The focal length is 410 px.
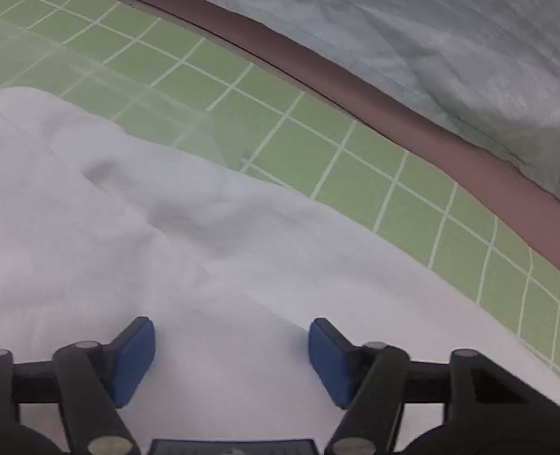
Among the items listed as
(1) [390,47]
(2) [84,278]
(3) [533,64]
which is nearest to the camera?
(2) [84,278]

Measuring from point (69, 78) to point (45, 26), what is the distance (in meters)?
0.07

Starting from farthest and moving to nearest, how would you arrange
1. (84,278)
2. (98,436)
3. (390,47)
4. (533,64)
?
(390,47) > (533,64) > (84,278) > (98,436)

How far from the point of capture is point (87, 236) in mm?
145

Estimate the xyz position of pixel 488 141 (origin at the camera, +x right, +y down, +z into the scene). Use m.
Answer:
(0.136, -0.055, 0.239)

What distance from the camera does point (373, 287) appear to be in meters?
0.18

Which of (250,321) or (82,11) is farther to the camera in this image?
(82,11)

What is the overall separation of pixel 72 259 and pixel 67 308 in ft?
0.06

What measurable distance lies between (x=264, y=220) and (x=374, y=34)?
0.15 m

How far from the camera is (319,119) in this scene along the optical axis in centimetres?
25.3

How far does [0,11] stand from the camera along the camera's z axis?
231 millimetres

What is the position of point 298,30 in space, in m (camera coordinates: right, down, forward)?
(0.014, -0.127, 0.246)

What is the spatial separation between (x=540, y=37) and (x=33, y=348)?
288 mm

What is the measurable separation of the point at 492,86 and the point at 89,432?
25.3 centimetres

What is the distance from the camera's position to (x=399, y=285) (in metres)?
0.18

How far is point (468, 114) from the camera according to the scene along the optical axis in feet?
0.75

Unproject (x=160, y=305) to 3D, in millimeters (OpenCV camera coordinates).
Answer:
(-43, 29, 145)

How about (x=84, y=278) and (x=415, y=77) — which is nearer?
(x=84, y=278)

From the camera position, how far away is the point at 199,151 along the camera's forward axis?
21.4 cm

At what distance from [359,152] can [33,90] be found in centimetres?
18.5

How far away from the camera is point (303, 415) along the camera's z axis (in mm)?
142

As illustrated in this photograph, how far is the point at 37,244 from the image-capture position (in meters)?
0.14

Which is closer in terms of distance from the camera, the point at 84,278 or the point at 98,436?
the point at 98,436
